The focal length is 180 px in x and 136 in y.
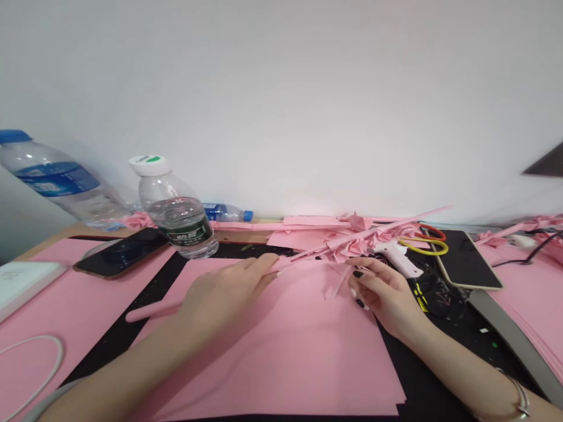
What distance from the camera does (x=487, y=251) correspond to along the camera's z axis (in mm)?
328

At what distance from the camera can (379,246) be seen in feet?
1.083

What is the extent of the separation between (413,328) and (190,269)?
0.330 meters

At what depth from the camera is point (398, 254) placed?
31.5cm

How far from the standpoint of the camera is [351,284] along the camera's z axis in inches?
9.35

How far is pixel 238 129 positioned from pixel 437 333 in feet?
5.697

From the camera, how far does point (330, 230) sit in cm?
39.3

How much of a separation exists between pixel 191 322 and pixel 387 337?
245 mm

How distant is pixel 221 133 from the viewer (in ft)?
5.211

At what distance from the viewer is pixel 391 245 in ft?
1.079

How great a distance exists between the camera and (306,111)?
4.050ft

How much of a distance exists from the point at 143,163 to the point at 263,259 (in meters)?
0.186

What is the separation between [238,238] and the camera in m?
0.396

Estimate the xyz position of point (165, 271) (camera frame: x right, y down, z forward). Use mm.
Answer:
(-187, 132, 328)

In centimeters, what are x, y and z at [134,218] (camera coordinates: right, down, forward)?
(-24.7, 1.8, 34.9)

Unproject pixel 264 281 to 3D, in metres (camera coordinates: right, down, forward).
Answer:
(-0.020, 0.114, 0.227)
